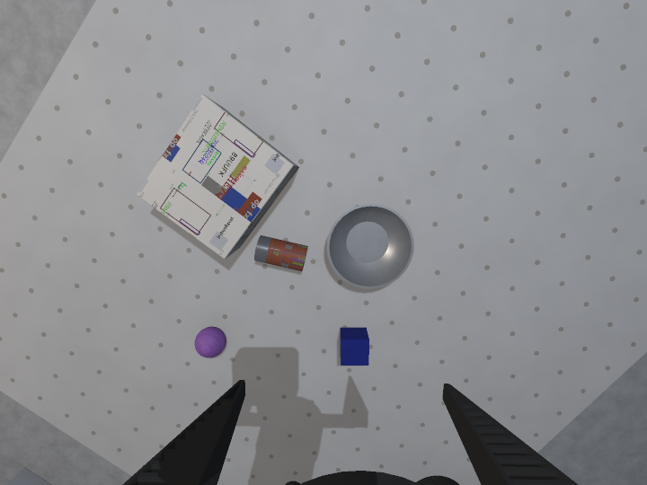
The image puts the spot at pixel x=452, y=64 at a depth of 39.1 centimetres.
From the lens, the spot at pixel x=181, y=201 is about 36.1 centimetres away.
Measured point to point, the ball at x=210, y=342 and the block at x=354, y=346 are 18.2 centimetres apart.
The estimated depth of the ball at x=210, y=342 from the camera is 42.3 centimetres.
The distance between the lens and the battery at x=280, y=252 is 40.4 centimetres.
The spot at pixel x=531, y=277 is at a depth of 43.8 centimetres.
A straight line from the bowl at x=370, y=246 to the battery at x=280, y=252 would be 11.5 centimetres long.
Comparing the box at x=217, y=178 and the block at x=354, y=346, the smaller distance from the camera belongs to the box.
